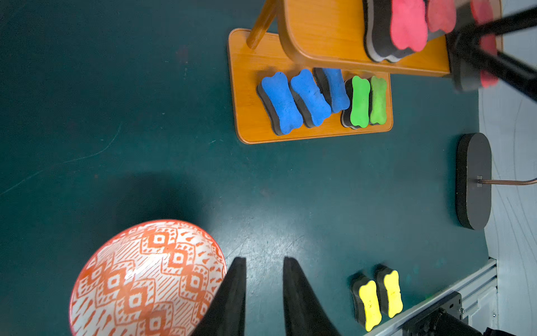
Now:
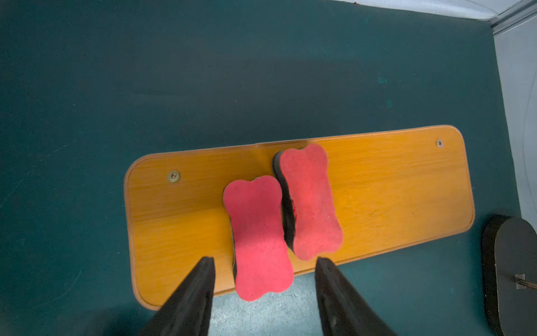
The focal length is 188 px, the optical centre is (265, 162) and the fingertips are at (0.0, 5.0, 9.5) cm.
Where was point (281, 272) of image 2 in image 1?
[420, 32]
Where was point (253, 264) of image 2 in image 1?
[401, 15]
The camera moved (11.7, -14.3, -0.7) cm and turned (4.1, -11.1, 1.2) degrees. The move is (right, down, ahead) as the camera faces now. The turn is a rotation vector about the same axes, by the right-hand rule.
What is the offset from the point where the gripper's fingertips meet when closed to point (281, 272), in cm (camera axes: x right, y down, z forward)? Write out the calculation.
Same point in image 1: (420, 32)
Lens distortion: small
With the camera's turn undone = (420, 32) rotated by (-4.1, 11.1, -1.2) degrees = (479, 23)
Shift in y = 23 - 272 = -249 px
Pixels from centre = 23 - 162 = -139 px
Depth = (focal length × move down - pixels from centre × move ahead) / shift = (188 × (-14.3) - (-139) × (-0.7)) / (-249) = (-2688.4 - 97.3) / (-249) = -2785.7 / (-249) = 11.2 cm
Right of the camera ≈ 1.0 cm
Down from the camera ≈ 6.1 cm
From the fingertips = (right, down, depth) - fingertips = (1.0, 6.1, 11.2) - (0.0, 5.0, 9.5) = (1.0, 1.1, 1.7) cm
Between the fingers? maybe
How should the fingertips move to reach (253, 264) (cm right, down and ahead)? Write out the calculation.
Same point in image 1: (401, 15)
Lens distortion: small
With the camera's turn undone = (401, 15) rotated by (-4.1, 11.1, -1.2) degrees = (452, 9)
Shift in y = 9 - 264 = -255 px
Pixels from centre = 9 - 162 = -153 px
Depth = (focal length × move down - pixels from centre × move ahead) / shift = (188 × (-14.3) - (-153) × (-0.7)) / (-255) = (-2688.4 - 107.1) / (-255) = -2795.5 / (-255) = 11.0 cm
Right of the camera ≈ -0.7 cm
Down from the camera ≈ 5.6 cm
From the fingertips = (right, down, depth) - fingertips = (-0.7, 5.6, 11.0) - (0.0, 5.0, 9.5) = (-0.7, 0.6, 1.5) cm
Between the fingers? maybe
